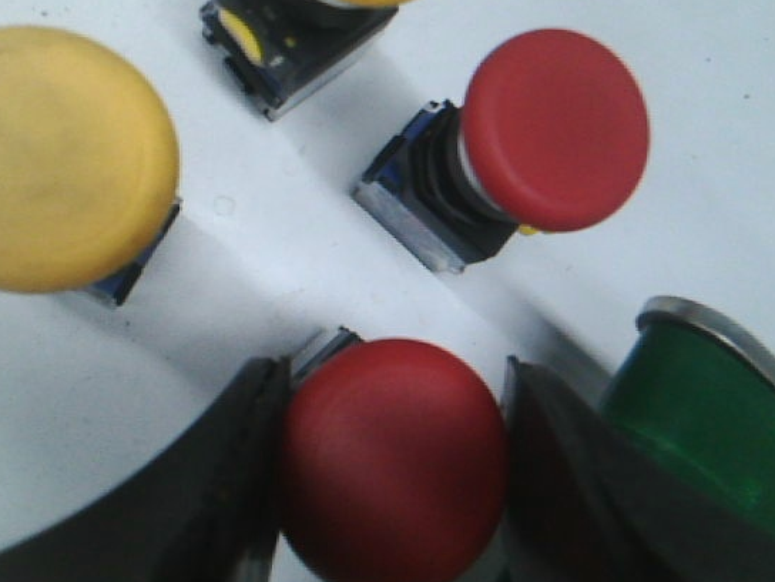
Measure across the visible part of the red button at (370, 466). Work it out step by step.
Real size ≈ 3.6 cm
Endpoints: (276, 453), (504, 485)
Size in the image = √((504 - 276)² + (485 - 453)²) = 230 px
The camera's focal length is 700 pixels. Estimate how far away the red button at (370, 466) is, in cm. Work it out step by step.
Distance from the camera = focal length · real size / size in the image = 700 · 3.6 / 230 = 11.0 cm
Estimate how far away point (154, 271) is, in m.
0.174
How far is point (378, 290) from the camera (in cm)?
19.4
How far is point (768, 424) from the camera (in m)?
0.144
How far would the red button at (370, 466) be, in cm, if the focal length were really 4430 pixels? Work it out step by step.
Distance from the camera = focal length · real size / size in the image = 4430 · 3.6 / 230 = 69.3 cm
